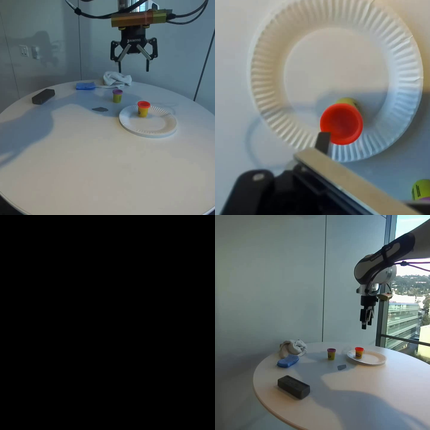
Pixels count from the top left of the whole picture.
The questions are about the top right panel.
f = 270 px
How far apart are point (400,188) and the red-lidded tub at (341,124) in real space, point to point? roughly 0.156m
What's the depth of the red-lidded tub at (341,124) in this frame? roughly 0.317m
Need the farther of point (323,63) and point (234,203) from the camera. point (323,63)
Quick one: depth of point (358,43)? roughly 0.329m
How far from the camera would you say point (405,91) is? roughly 0.328m
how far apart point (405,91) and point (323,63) roughly 0.111m
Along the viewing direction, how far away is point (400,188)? roughly 0.390m
